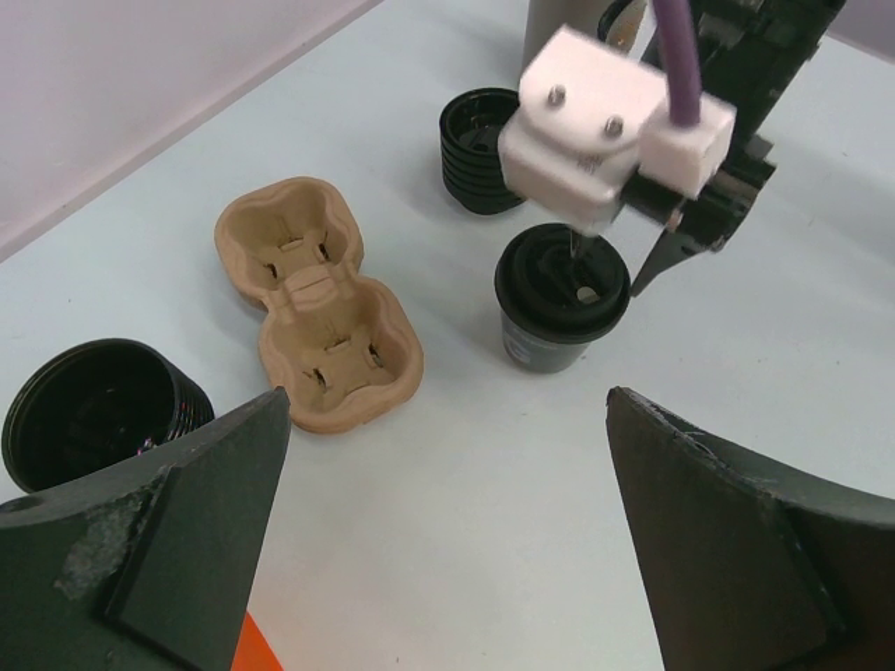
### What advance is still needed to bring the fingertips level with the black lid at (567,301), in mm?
Looks like 155 millimetres.

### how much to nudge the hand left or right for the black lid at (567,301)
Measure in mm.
My estimate is 74 millimetres to the right.

